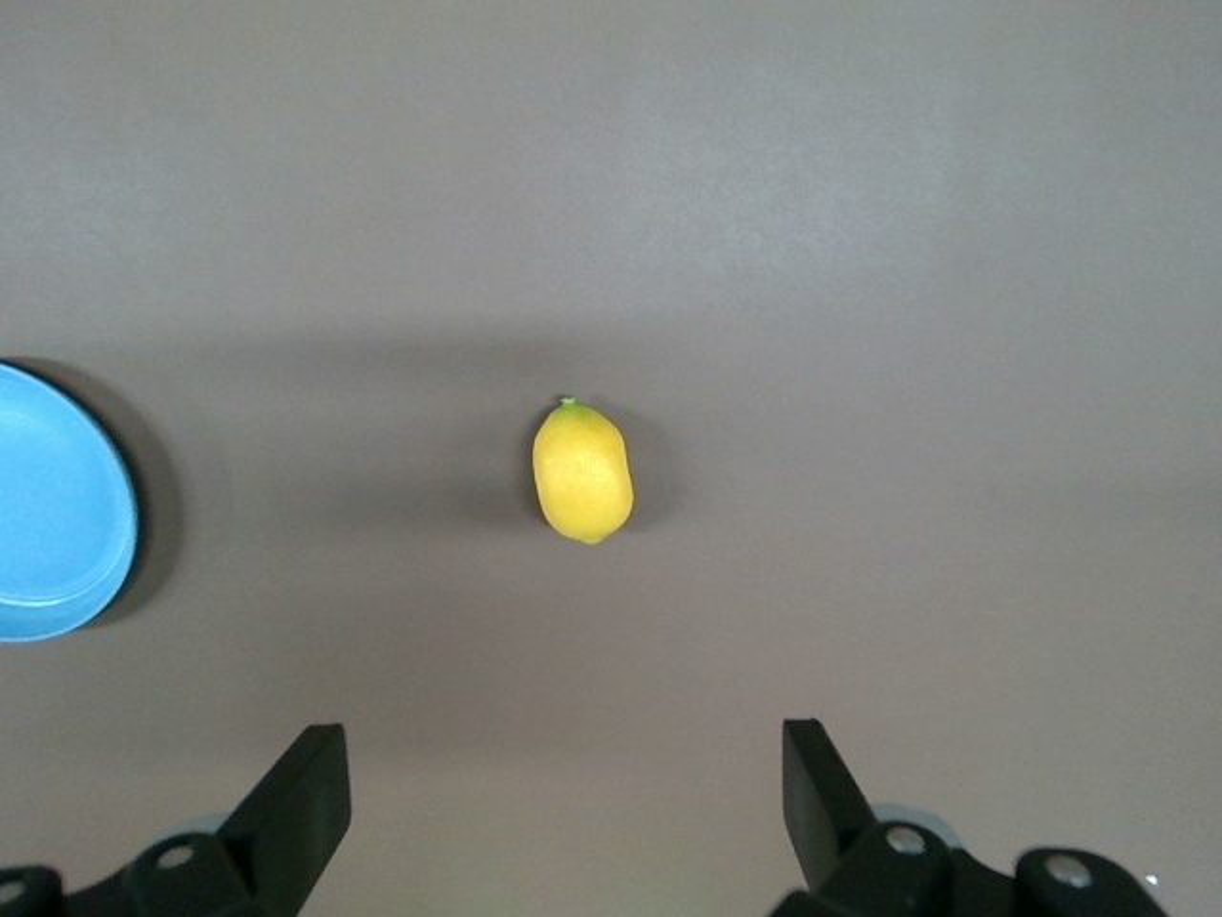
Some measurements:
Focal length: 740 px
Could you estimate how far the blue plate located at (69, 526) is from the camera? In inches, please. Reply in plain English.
The blue plate located at (69, 526) lies at roughly 19.8 inches from the camera.
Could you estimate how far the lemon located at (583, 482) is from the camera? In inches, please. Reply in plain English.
The lemon located at (583, 482) lies at roughly 17.5 inches from the camera.
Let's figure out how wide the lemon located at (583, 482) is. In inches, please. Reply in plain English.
A gripper closing on the lemon located at (583, 482) needs an opening of about 2.3 inches.
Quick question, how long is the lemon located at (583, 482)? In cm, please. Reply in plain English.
Physically, the lemon located at (583, 482) is about 9.5 centimetres in length.
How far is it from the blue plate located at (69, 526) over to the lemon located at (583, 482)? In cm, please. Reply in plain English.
The segment joining the blue plate located at (69, 526) and the lemon located at (583, 482) has a length of 36.1 centimetres.
